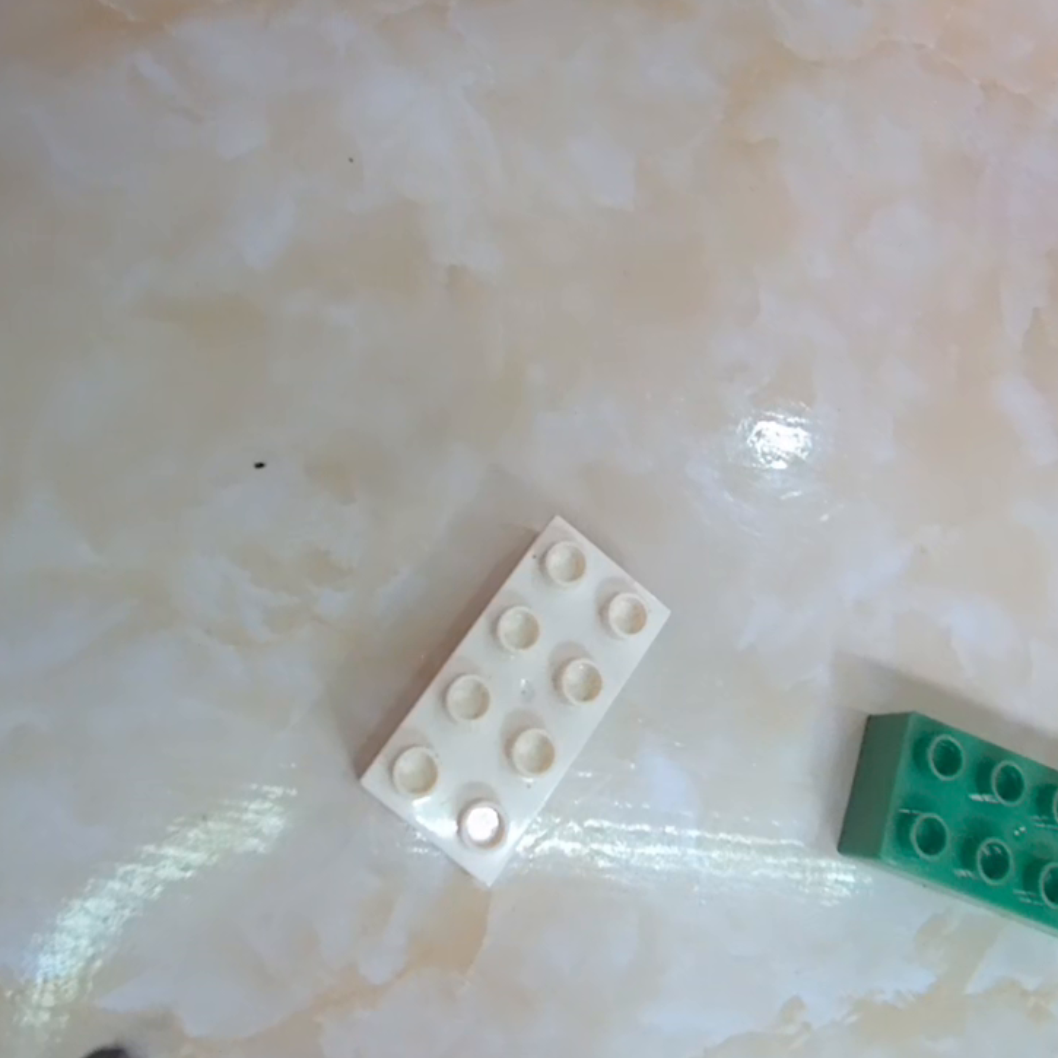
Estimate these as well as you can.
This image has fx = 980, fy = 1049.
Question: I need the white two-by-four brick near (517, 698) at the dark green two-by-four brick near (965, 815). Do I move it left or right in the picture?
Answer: Right

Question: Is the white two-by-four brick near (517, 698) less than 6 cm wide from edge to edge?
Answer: Yep

